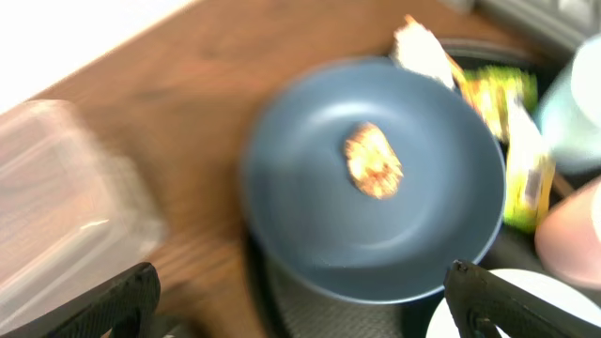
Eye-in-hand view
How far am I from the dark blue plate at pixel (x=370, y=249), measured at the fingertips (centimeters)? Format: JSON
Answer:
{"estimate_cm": 17.5}
